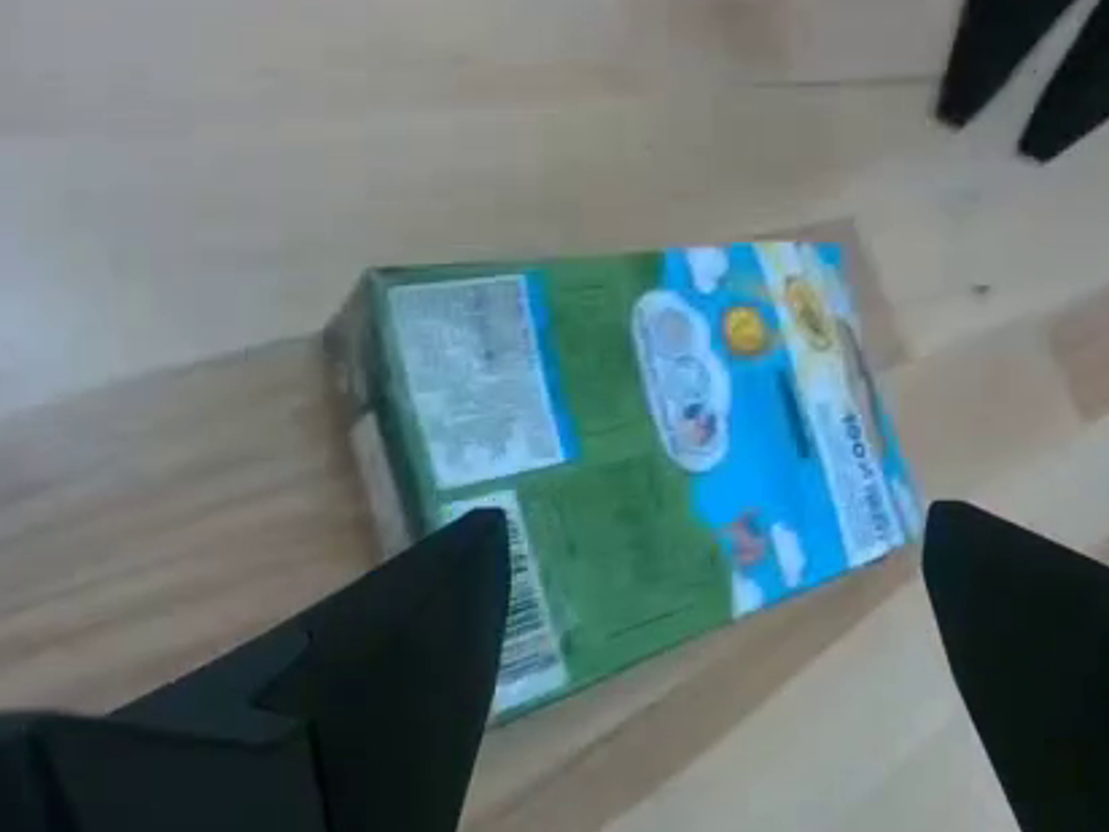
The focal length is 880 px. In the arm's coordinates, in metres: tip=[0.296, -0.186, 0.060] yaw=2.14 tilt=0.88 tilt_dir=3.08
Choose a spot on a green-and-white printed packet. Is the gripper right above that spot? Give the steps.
Green-and-white printed packet: pixel (625, 448)
Where the gripper would land: (566, 571)
Error right in the picture ≈ 0.011 m
Error up in the picture ≈ 0.021 m
Picture right, in the arm's axes = (cos(yaw), sin(yaw)) = (cos(2.14), sin(2.14)) = (-0.539, 0.842)
Picture up, in the arm's axes = (-sin(yaw), cos(yaw)) = (-0.842, -0.539)
Move = error right × picture right + error up × picture up = 0.011 × (-0.539, 0.842) + 0.021 × (-0.842, -0.539) = (-0.024, -0.002) m
Target = tip + move = (0.296, -0.186) + (-0.024, -0.002) = (0.272, -0.188) m
Length of the move = √((-0.024)² + (-0.002)²) = 0.024 m
Lined up (within 0.02 m)? 0.024 ≥ 0.02, so no
